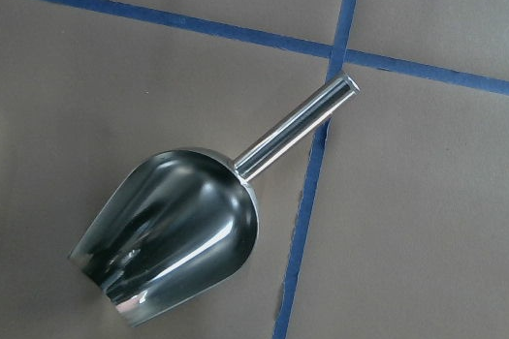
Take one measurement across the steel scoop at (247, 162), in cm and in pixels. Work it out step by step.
True size ≈ 23.1 cm
Opposite edges: (105, 293), (344, 73)
Size in the image = sqrt((344 - 105)^2 + (293 - 73)^2) = 325 px
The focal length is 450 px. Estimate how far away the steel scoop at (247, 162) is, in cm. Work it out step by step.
Depth = focal length * true size / size in the image = 450 * 23.1 / 325 = 32.0 cm
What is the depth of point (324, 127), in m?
0.337
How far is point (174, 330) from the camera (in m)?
0.342
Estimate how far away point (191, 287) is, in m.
0.312
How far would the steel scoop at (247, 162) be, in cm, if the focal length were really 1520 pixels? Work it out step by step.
Depth = focal length * true size / size in the image = 1520 * 23.1 / 325 = 108.0 cm
